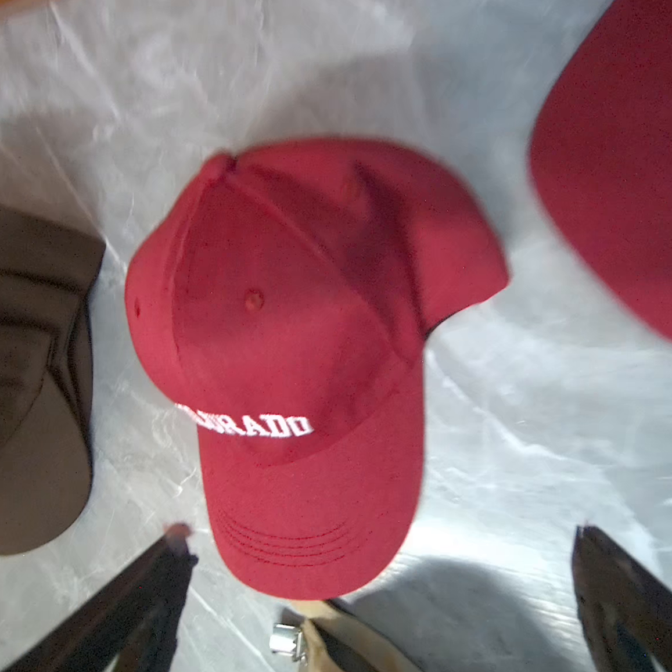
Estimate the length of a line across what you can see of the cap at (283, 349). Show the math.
True size: about 16.0 cm
Endpoints: (126, 287), (423, 405)
Size in the image = sqrt((423 - 126)^2 + (405 - 287)^2) = 320 px
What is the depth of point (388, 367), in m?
0.19
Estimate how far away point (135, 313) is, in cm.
18.1
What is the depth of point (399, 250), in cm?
17.1
